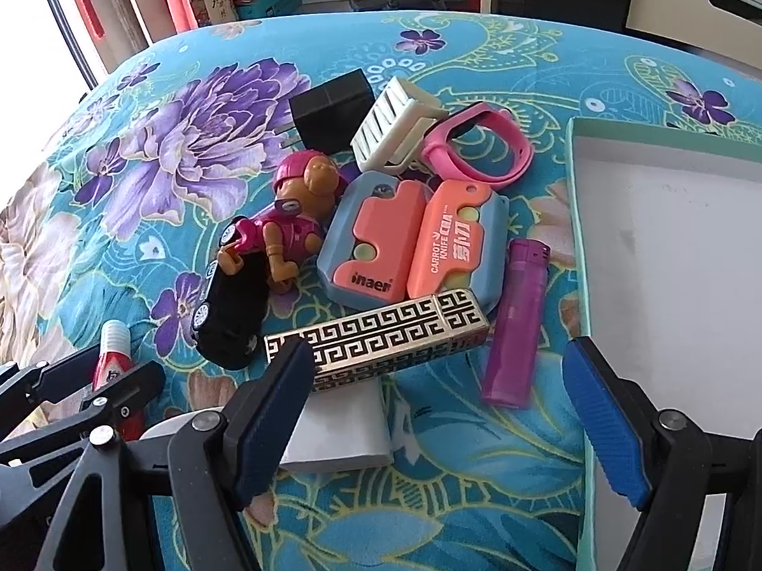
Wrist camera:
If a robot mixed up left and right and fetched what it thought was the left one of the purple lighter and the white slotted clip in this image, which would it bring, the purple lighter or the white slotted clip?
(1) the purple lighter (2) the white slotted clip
1
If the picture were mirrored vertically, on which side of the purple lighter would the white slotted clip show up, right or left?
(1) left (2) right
1
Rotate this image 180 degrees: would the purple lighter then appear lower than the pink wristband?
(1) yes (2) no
2
